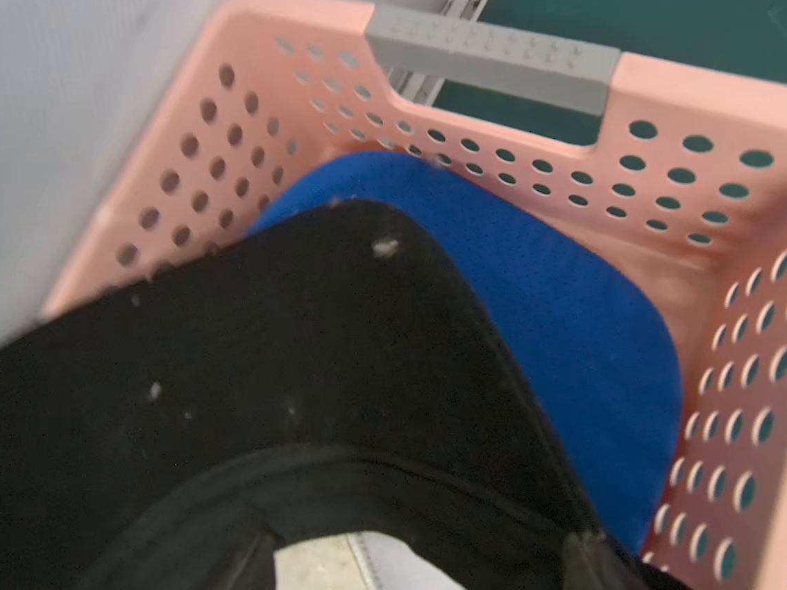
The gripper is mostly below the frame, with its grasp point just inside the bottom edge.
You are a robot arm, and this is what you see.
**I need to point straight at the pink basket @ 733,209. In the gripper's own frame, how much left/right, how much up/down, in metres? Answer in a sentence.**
To line the gripper up with the pink basket @ 733,209 in its own frame, it should move 0.10 m to the right and 0.05 m up.

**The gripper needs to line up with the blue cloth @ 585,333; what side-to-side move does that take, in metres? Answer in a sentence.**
Measured left/right from the fingertips, the blue cloth @ 585,333 sits 0.06 m to the right.

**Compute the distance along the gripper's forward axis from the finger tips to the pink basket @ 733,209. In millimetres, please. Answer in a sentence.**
Moving straight along its axis, the tool tip reaches the level of the pink basket @ 733,209 after 80 mm.

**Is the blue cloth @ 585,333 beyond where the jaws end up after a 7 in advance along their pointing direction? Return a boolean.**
false

